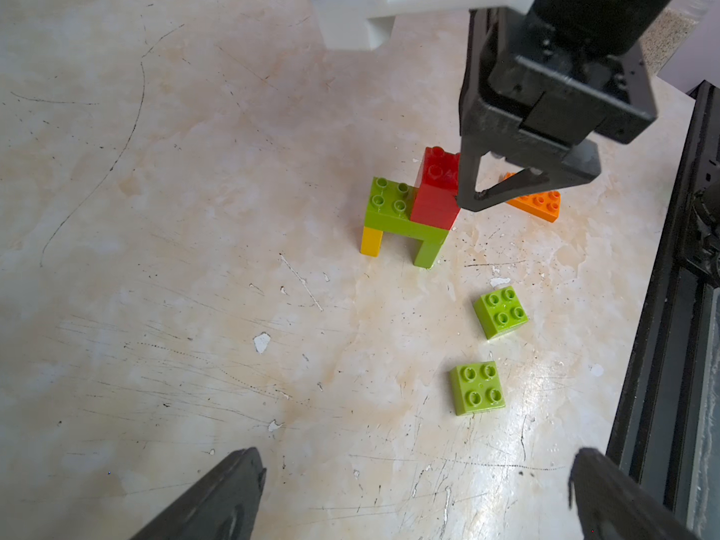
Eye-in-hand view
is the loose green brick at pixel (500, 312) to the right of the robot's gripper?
yes

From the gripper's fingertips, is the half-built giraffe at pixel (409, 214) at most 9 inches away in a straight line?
yes

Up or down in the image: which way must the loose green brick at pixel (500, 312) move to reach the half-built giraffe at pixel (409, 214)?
up

